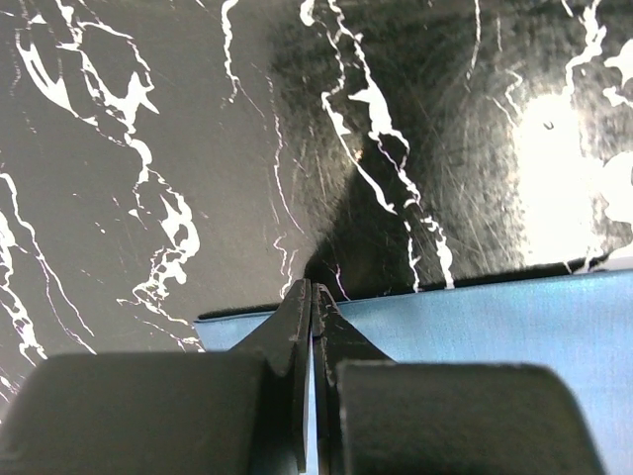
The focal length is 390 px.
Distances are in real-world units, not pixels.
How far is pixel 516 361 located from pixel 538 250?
0.146 feet

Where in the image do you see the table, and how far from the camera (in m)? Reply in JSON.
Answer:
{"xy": [554, 168], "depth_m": 0.110}

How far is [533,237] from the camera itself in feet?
0.394

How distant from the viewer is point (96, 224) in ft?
0.563

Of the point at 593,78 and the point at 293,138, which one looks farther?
the point at 293,138

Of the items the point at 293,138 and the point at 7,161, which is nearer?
the point at 293,138

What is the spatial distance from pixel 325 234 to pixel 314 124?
3.9cm

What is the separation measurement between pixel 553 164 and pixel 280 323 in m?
0.089

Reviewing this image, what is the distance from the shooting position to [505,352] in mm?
139

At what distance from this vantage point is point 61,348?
0.221 metres

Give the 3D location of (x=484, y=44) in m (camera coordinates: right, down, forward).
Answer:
(0.045, -0.053, 0.103)

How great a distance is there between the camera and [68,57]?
14.0cm

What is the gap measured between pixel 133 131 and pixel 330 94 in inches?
3.10

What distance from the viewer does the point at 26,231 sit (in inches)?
7.37

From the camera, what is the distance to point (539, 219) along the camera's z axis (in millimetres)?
117

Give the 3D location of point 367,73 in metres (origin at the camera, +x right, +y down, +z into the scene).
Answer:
(0.015, -0.050, 0.114)

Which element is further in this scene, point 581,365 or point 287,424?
point 581,365

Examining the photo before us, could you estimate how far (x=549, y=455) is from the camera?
29 mm
